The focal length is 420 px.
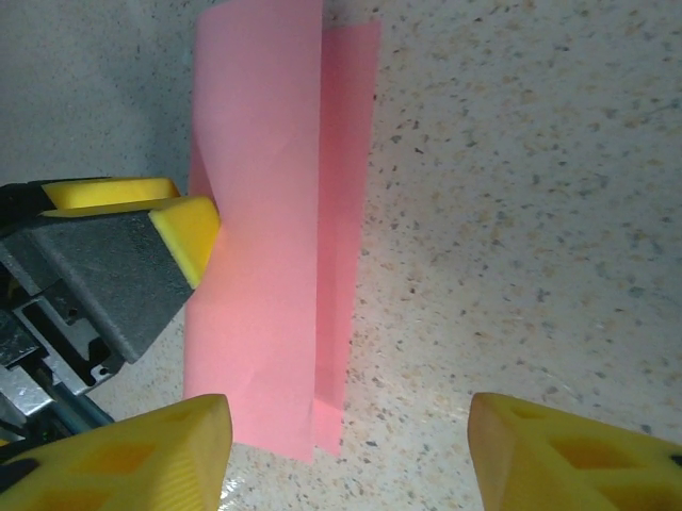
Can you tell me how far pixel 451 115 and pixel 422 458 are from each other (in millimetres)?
134

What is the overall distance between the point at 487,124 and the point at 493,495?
0.115 metres

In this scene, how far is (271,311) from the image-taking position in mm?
182

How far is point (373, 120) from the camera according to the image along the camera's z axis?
0.174 metres

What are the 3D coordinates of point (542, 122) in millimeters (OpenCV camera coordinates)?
(64, -44, 133)

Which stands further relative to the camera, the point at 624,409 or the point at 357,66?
the point at 357,66

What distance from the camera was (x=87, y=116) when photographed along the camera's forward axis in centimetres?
35.8

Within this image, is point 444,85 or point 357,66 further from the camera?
point 357,66

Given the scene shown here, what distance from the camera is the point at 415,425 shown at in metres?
0.169

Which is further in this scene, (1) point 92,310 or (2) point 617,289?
(1) point 92,310

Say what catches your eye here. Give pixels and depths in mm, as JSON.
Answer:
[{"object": "paper", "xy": [272, 234], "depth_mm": 180}]

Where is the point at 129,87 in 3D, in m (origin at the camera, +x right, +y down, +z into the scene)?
(-0.159, -0.128, 0.308)

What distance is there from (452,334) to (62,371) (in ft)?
0.461

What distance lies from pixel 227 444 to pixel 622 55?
0.149 metres

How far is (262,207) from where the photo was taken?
18.0cm

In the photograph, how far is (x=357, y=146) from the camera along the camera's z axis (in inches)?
7.06

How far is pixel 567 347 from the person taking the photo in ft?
0.433

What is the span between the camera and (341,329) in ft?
0.624
